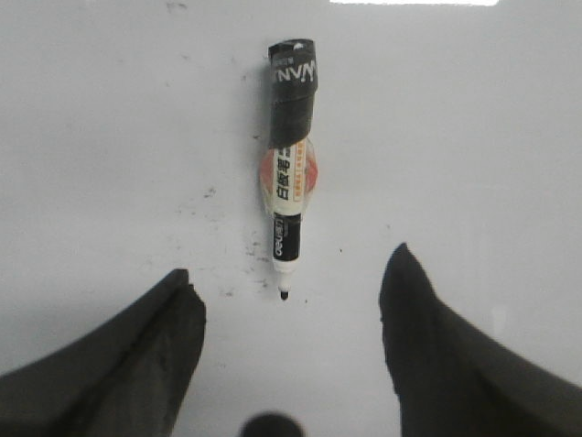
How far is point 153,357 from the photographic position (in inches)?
3.45

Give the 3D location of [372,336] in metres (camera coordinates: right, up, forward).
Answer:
(0.052, -0.075, 0.290)

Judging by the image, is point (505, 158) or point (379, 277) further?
point (379, 277)

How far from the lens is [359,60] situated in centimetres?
21.2

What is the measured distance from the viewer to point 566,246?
25.8 cm

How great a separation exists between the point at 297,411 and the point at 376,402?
0.055 m

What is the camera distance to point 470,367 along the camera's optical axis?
0.076 metres

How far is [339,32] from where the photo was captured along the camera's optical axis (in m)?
0.206

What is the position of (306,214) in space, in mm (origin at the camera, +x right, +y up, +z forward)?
(8, 2, 251)

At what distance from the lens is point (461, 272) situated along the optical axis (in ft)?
0.877

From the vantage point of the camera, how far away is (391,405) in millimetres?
316

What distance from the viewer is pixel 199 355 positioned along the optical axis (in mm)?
118

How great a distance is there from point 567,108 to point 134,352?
0.755ft

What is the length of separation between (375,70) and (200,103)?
3.44 inches

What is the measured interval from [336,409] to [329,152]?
7.36 inches

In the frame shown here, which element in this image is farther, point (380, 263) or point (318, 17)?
point (380, 263)

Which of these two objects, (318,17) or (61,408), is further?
(318,17)

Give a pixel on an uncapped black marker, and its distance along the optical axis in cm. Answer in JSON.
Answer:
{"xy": [288, 173], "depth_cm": 21.2}
